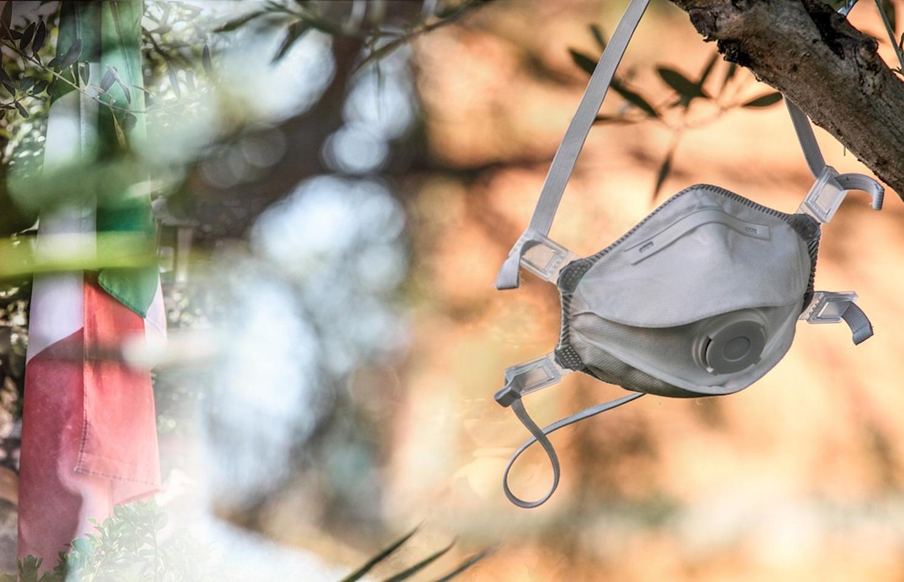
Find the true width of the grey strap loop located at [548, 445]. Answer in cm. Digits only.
4.2
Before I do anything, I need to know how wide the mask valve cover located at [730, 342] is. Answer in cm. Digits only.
3.5
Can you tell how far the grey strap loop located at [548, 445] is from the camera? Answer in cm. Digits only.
61.4
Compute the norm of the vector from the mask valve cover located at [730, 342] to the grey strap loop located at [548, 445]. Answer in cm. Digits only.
10.4
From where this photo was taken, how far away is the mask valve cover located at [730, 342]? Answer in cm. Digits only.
57.2
